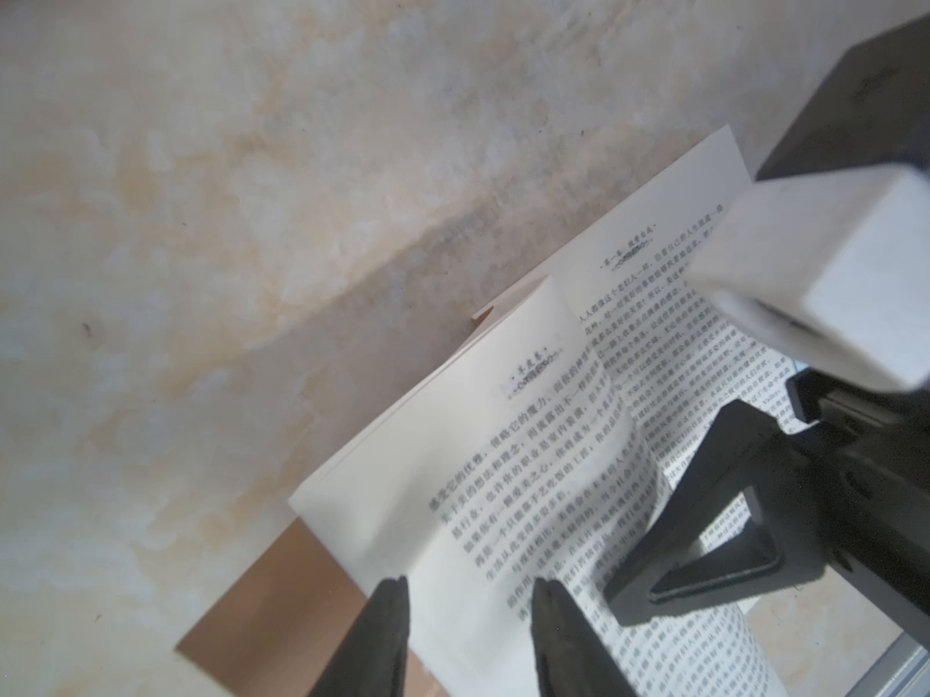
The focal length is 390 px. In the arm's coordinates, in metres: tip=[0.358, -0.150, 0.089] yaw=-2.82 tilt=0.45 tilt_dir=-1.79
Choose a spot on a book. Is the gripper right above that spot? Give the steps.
Book: pixel (510, 477)
Where the gripper would land: (436, 538)
Gap right in the image ≈ 0.025 m
Gap up in the image ≈ 0.011 m
Image right, in the arm's axes = (cos(yaw), sin(yaw)) = (cos(-2.82), sin(-2.82)) = (-0.949, -0.316)
Image up, in the arm's axes = (-sin(yaw), cos(yaw)) = (0.316, -0.949)
Move = gap right × image right + gap up × image up = 0.025 × (-0.949, -0.316) + 0.011 × (0.316, -0.949) = (-0.020, -0.018) m
New position = tip + move = (0.358, -0.150) + (-0.020, -0.018) = (0.338, -0.168) m
Length of the move = √((-0.020)² + (-0.018)²) = 0.027 m
Lined up (within 0.02 m)? 0.027 ≥ 0.02, so no
